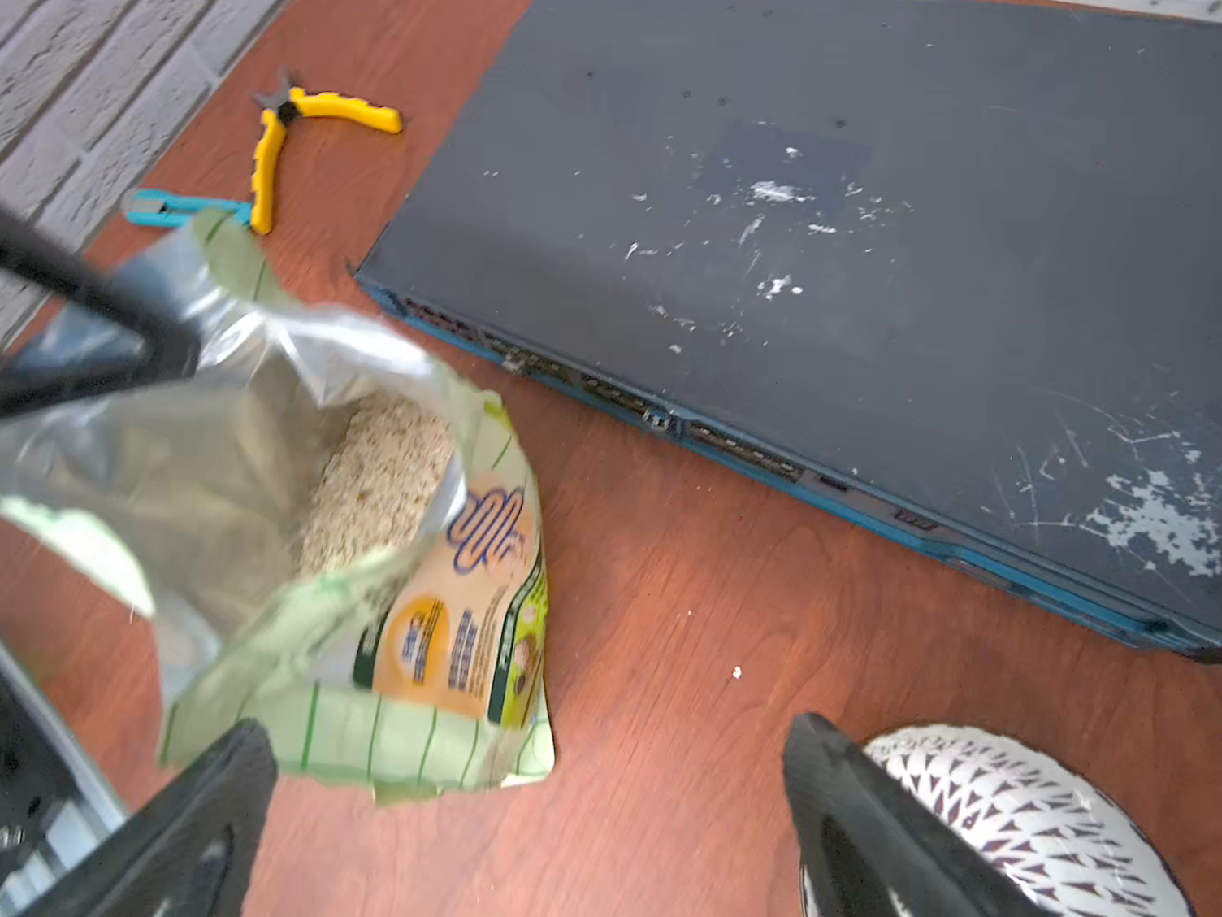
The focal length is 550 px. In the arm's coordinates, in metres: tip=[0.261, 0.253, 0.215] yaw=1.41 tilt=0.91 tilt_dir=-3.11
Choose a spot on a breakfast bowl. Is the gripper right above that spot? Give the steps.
Breakfast bowl: pixel (1029, 811)
Going straight down, the gripper lands at: (645, 722)
Error right in the picture ≈ 0.140 m
Error up in the picture ≈ -0.025 m
Picture right, in the arm's axes = (cos(yaw), sin(yaw)) = (cos(1.41), sin(1.41)) = (0.160, 0.987)
Picture up, in the arm's axes = (-sin(yaw), cos(yaw)) = (-0.987, 0.160)
Move = error right · picture right + error up · picture up = 0.140 · (0.160, 0.987) + (-0.025) · (-0.987, 0.160) = (0.047, 0.134) m
Goal = tip + move = (0.261, 0.253) + (0.047, 0.134) = (0.308, 0.387) m
Distance to move = √(0.047² + 0.134²) = 0.142 m
Lined up (within 0.02 m)? 0.142 ≥ 0.02, so no
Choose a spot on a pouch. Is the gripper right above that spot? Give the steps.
Pouch: pixel (371, 636)
Going straight down, the gripper lands at: (645, 722)
Error right in the picture ≈ -0.068 m
Error up in the picture ≈ 0.024 m
Picture right, in the arm's axes = (cos(yaw), sin(yaw)) = (cos(1.41), sin(1.41)) = (0.160, 0.987)
Picture up, in the arm's axes = (-sin(yaw), cos(yaw)) = (-0.987, 0.160)
Move = error right · picture right + error up · picture up = -0.068 · (0.160, 0.987) + 0.024 · (-0.987, 0.160) = (-0.035, -0.063) m
Goal = tip + move = (0.261, 0.253) + (-0.035, -0.063) = (0.226, 0.190) m
Distance to move = √((-0.035)² + (-0.063)²) = 0.072 m
Lined up (within 0.02 m)? 0.072 ≥ 0.02, so no
